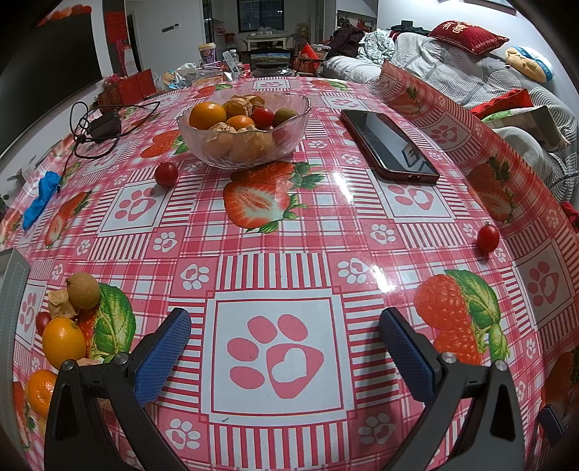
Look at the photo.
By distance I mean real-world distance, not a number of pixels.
Between the spot at (199, 170) and the spot at (195, 419), the distance is 19.9 cm.
The distance between the lens and the spot at (197, 207) is 16.2 cm.
The image puts the spot at (195, 419) at a depth of 7.9 cm.
The Euclidean distance from the spot at (197, 207) to the spot at (238, 275) measures 7.2 cm.
In camera coordinates, the spot at (199, 170) has a depth of 19.2 cm.
The spot at (261, 357) sits 10.0 cm from the camera.
